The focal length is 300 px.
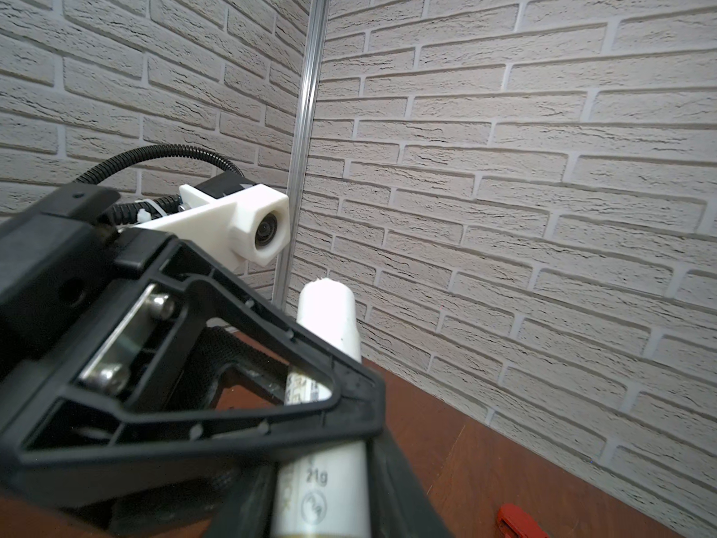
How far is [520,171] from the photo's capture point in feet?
1.945

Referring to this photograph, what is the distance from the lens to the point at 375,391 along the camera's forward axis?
0.085 m

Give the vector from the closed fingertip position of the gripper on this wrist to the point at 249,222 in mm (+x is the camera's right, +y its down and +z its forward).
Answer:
(-41, -70, 46)

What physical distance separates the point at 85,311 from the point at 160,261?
0.86 inches

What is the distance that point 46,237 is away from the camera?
64mm

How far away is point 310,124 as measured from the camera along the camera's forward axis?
82.5 centimetres

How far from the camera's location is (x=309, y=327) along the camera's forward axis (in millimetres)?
105

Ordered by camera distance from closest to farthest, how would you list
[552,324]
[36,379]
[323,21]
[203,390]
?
1. [36,379]
2. [203,390]
3. [552,324]
4. [323,21]

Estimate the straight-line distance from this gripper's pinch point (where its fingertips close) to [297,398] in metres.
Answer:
0.017

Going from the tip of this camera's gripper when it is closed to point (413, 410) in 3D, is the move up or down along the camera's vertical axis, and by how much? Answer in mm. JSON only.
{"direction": "down", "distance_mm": 208}

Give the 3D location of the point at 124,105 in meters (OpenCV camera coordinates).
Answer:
(-0.405, -0.265, 0.471)

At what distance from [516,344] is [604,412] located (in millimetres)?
153

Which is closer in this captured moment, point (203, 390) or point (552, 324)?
point (203, 390)

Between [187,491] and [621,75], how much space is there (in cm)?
70.7

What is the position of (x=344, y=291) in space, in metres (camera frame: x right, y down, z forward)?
(-0.006, 0.008, 0.118)

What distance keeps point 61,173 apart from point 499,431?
0.897 m

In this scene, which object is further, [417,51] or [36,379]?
[417,51]

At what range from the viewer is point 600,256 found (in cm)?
54.9

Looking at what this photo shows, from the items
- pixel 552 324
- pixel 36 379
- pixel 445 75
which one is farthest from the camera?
pixel 445 75

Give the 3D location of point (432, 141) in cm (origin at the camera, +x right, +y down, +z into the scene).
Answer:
(15.4, -25.9, 66.6)

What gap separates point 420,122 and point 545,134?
0.235 m

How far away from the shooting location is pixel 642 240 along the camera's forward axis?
1.710 ft

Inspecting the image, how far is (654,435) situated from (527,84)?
57.3 cm

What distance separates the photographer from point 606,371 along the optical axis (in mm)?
558

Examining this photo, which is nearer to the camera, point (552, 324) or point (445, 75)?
point (552, 324)

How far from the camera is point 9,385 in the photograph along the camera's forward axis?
5.5 centimetres

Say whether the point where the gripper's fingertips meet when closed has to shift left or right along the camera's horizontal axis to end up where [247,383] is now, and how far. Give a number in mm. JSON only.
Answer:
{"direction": "left", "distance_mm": 31}
